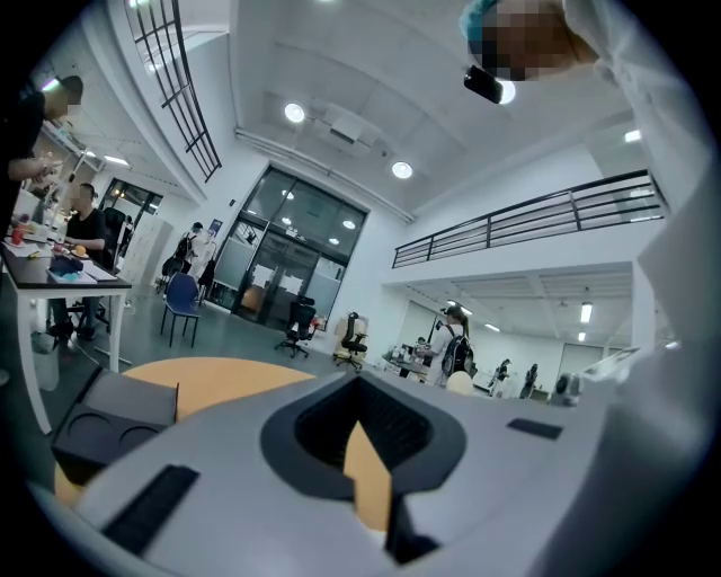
the surface at [331, 319] distance to camera: 4.6 m
the surface at [479, 265] depth value: 2.5 m
more distant of the surface at [206, 273] / the surface at [323, 326]: the surface at [323, 326]
